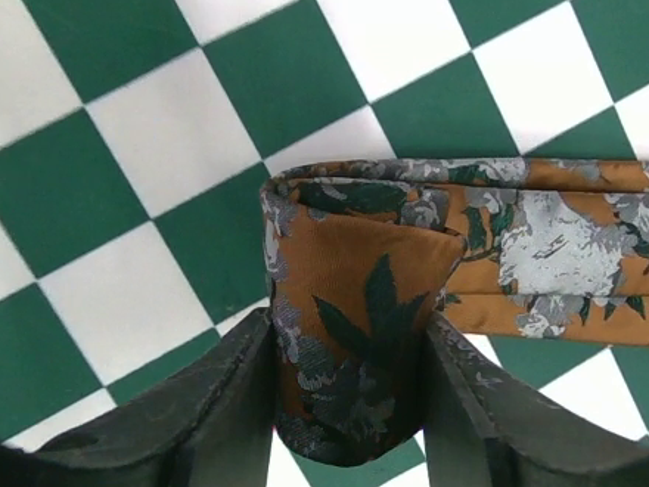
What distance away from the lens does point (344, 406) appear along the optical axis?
0.402 feet

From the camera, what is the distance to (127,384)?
19.4 cm

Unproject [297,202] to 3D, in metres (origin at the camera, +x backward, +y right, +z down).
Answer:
(-0.124, -0.005, -0.008)

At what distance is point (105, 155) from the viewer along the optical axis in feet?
0.609

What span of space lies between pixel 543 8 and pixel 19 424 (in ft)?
0.674

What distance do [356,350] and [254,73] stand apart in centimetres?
10.2

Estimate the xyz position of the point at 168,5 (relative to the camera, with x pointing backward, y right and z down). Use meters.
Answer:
(-0.183, -0.044, -0.068)

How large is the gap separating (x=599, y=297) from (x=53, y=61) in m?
0.177

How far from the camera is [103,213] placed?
0.187m

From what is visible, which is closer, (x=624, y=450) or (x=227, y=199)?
(x=624, y=450)

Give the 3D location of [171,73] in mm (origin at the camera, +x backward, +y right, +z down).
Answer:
(-186, -44, -49)

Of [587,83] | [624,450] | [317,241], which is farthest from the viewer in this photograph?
[587,83]

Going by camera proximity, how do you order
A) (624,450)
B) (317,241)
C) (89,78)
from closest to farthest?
(624,450) → (317,241) → (89,78)

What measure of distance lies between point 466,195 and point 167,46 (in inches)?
3.80

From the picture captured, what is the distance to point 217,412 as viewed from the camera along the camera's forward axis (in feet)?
0.283

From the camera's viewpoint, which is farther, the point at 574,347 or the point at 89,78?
the point at 574,347

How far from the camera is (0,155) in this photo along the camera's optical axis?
0.182m

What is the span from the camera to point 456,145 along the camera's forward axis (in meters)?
0.200

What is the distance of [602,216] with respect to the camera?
0.189 meters

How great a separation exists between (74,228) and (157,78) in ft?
0.161

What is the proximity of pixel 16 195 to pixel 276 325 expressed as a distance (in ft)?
0.326

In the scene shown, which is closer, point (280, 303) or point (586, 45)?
point (280, 303)

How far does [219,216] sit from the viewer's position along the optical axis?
19.2 cm
